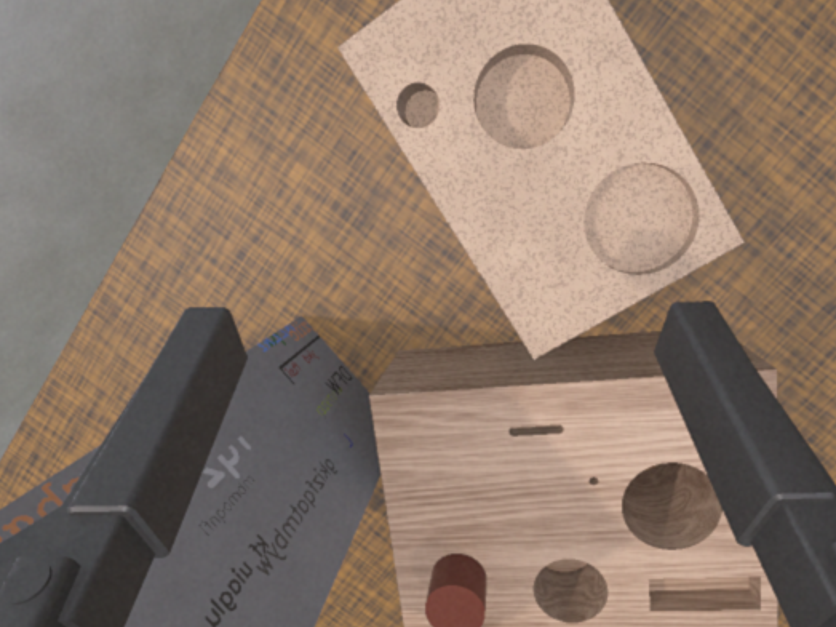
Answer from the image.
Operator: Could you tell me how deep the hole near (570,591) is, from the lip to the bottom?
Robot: 3 cm
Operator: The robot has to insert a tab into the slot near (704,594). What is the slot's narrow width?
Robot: 2 cm
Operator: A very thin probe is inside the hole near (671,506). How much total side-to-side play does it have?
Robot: 5 cm
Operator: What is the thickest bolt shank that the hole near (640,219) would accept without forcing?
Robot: 5 cm
